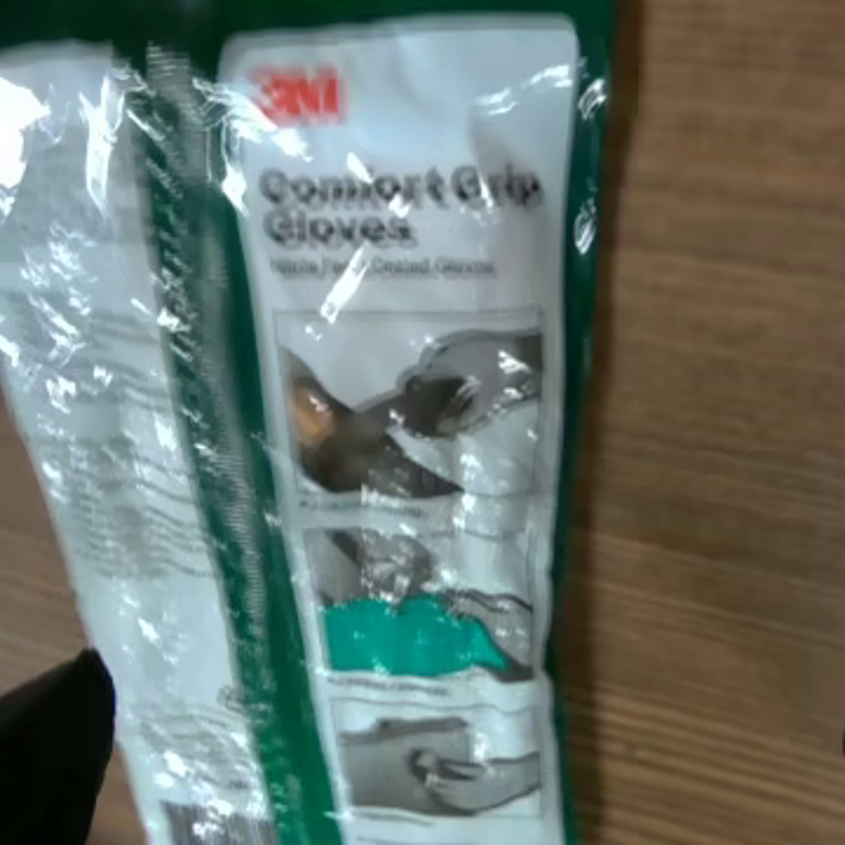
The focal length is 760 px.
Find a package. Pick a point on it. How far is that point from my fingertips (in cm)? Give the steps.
Where the fingertips would meet: at (479, 699), depth ≈ 9.5 cm
Package: at (271, 184), depth ≈ 13.7 cm
Forward = object depth - fingertip depth = 13.7 - 9.5 = 4.2 cm
Right of the fingertips ≈ -3.8 cm
Down from the fingertips ≈ -7.7 cm
Total distance = √(forward² + right² + down²) = √(4.2² + (-3.8)² + (-7.7)²) = 9.6 cm
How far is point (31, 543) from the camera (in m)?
0.232
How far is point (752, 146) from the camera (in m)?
0.135
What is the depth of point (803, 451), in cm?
15.4
